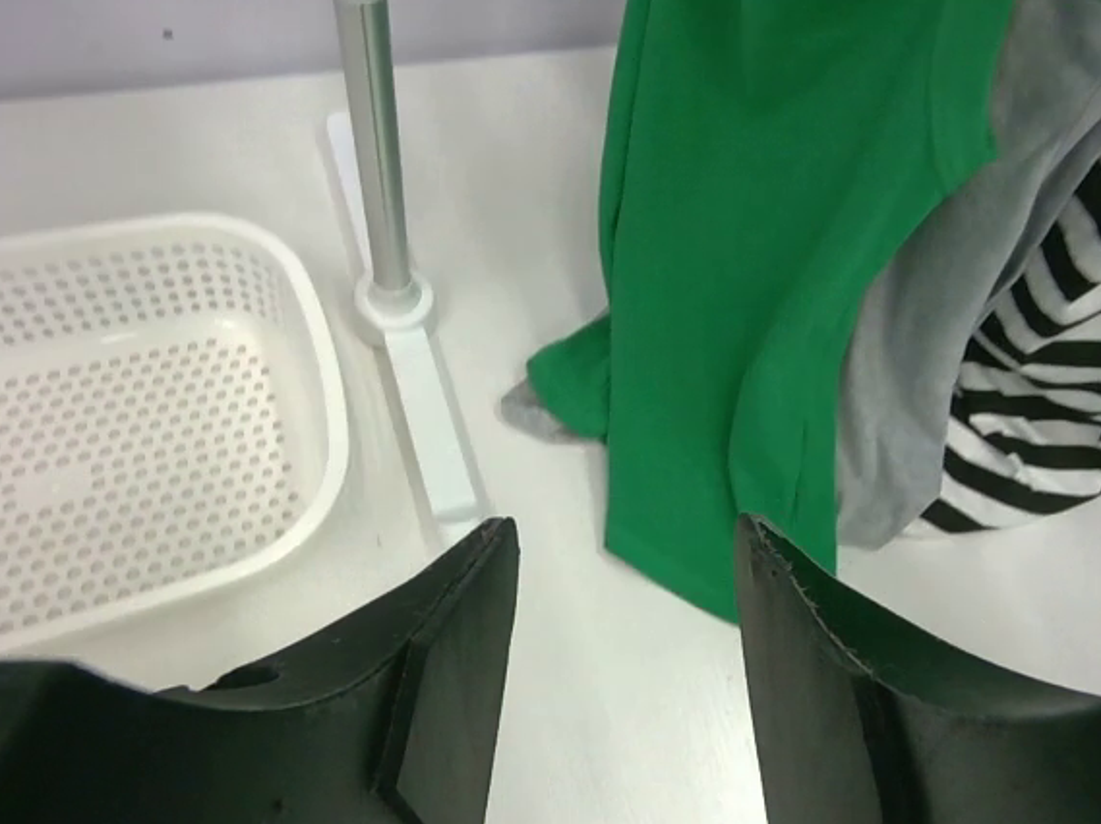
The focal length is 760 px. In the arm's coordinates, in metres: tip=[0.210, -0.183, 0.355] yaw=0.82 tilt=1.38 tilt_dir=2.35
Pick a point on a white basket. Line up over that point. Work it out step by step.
White basket: pixel (169, 412)
Going straight down, the gripper lands at: (523, 748)
Gap right in the picture ≈ -0.243 m
Gap up in the picture ≈ 0.196 m
Picture right, in the arm's axes = (cos(yaw), sin(yaw)) = (cos(0.82), sin(0.82)) = (0.682, 0.731)
Picture up, in the arm's axes = (-sin(yaw), cos(yaw)) = (-0.731, 0.682)
Move = gap right × picture right + gap up × picture up = -0.243 × (0.682, 0.731) + 0.196 × (-0.731, 0.682) = (-0.309, -0.044) m
New position = tip + move = (0.210, -0.183) + (-0.309, -0.044) = (-0.099, -0.227) m
Distance to move = √((-0.309)² + (-0.044)²) = 0.312 m
Lined up to begin with (within 0.02 m)? 0.312 ≥ 0.02, so no
